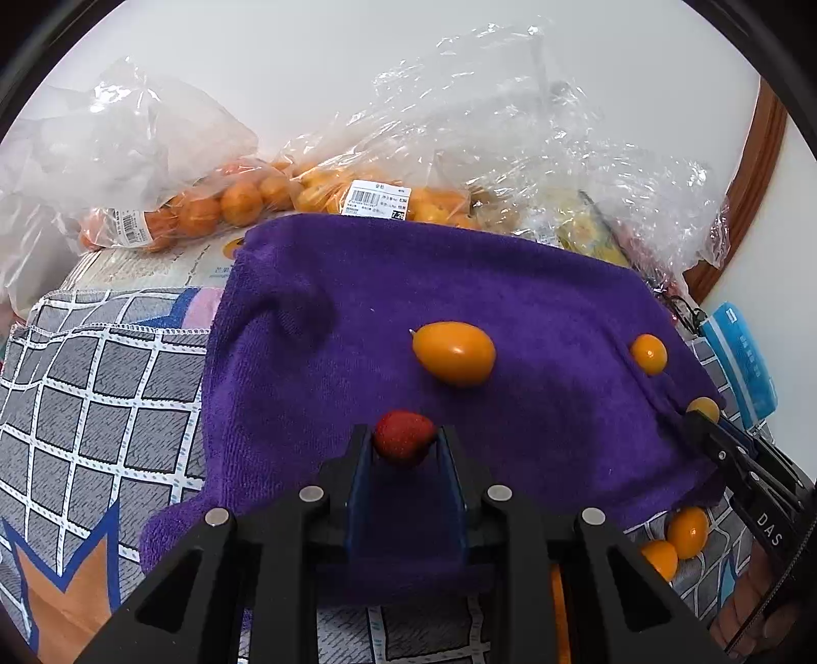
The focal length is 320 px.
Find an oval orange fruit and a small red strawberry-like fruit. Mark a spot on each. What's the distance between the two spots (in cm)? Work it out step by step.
Oval orange fruit: at (455, 353), depth ≈ 15.0 cm
Small red strawberry-like fruit: at (404, 435), depth ≈ 11.2 cm
Difference across the image ≈ 3.9 cm
Depth difference = 15.0 − 11.2 = 3.8 cm
Distance = √(difference across the image² + depth difference²) = √(3.9² + 3.8²) = 5.4 cm
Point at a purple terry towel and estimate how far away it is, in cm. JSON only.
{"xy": [511, 286], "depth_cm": 23.3}
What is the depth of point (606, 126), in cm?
23.2
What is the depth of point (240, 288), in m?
0.121
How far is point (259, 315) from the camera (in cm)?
12.9
